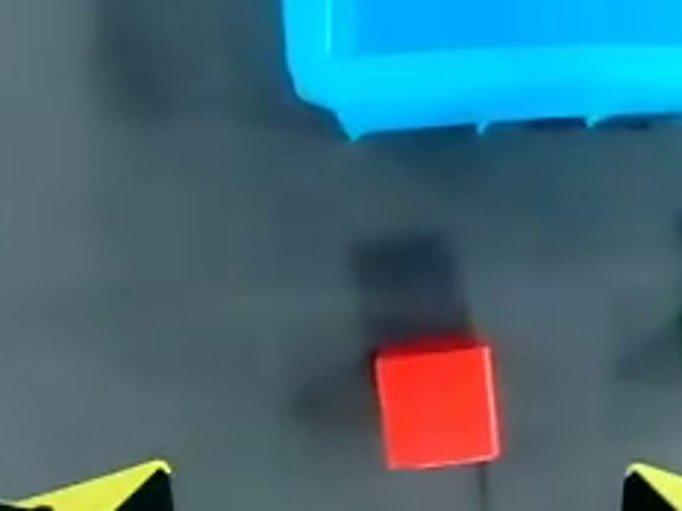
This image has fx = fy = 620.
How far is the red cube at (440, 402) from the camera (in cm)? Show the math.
True size: about 3.1 cm
Endpoints: (376, 409), (499, 397)
Size in pixels = sqrt((499 - 376)^2 + (409 - 397)^2) = 124 px
Distance from the camera = focal length * true size / size in pixels = 620 * 3.1 / 124 = 15.5 cm
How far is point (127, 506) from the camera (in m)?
0.086
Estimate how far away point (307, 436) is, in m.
0.179
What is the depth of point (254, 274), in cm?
18.2
